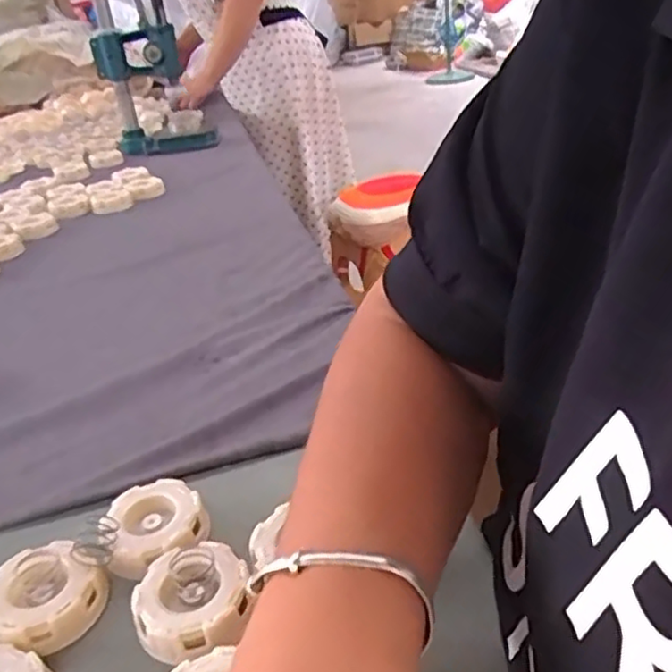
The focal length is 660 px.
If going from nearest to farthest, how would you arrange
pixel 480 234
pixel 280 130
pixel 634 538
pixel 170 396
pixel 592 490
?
pixel 634 538
pixel 592 490
pixel 480 234
pixel 170 396
pixel 280 130

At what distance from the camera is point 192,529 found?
39.5 centimetres

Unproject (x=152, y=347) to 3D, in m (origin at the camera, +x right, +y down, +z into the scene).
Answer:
(-0.169, 0.010, 0.610)

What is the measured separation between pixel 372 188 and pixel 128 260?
30.47 inches

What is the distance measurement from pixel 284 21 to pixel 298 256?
35.80 inches

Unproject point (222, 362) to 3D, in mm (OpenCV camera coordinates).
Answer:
(-98, 23, 571)

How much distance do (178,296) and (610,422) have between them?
55.4 centimetres

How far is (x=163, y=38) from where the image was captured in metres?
1.137

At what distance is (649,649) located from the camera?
19.0 cm

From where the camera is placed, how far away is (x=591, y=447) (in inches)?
9.05

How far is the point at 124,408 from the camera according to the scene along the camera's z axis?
52.4 centimetres

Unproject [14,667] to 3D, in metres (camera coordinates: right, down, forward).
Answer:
(-0.155, 0.159, 0.318)

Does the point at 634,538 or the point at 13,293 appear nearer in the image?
the point at 634,538

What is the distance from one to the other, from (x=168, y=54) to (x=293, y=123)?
0.428 m

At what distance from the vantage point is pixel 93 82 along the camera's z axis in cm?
169.3

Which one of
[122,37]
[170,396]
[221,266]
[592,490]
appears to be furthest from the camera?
[122,37]

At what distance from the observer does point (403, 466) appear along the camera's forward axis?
0.947 ft

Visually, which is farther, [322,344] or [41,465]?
[322,344]

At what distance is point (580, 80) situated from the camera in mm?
246

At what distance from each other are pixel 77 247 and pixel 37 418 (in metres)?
0.401

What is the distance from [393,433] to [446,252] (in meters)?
0.089

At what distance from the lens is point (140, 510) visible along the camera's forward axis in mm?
412

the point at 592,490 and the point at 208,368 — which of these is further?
the point at 208,368
